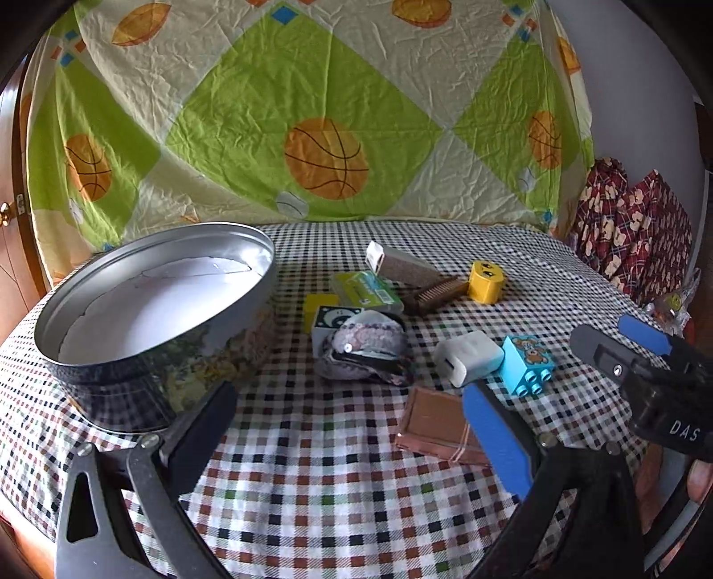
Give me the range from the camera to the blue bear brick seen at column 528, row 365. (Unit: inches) Around 6.4 inches.
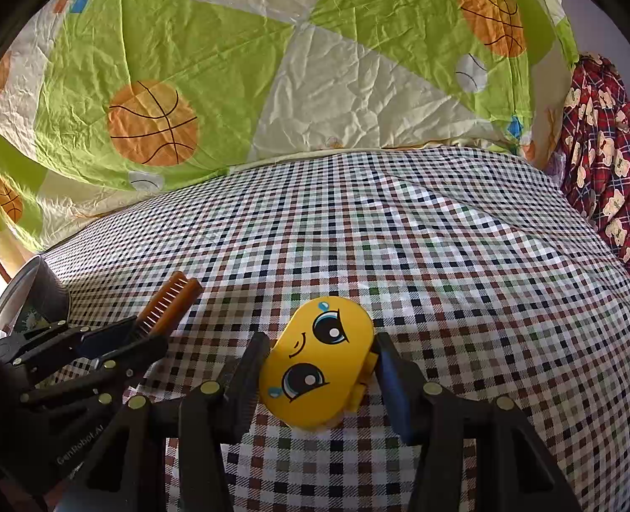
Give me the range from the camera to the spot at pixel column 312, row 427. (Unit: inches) Around 3.1 inches.
